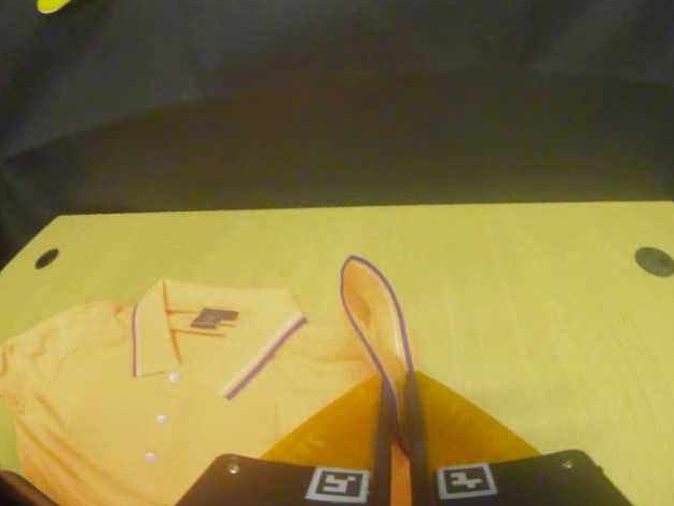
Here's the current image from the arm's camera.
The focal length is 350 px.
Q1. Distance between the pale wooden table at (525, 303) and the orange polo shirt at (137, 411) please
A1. 333 mm

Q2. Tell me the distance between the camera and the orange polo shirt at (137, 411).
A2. 205 mm

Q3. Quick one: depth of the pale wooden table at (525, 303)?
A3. 263 mm

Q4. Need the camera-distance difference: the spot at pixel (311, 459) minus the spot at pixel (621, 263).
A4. -184 mm

